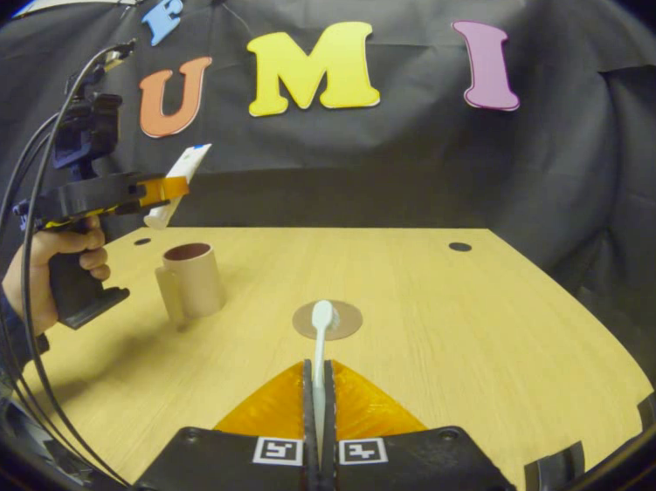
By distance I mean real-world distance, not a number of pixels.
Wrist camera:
point column 529, row 112 ↔ point column 466, row 412 distance: 74.7 centimetres
point-to-point distance point column 203, row 412–point column 381, row 260: 43.9 centimetres
sensor-to-point column 381, row 260 distance: 55.1 centimetres
camera-to-point column 501, row 149 distance: 57.1 centimetres
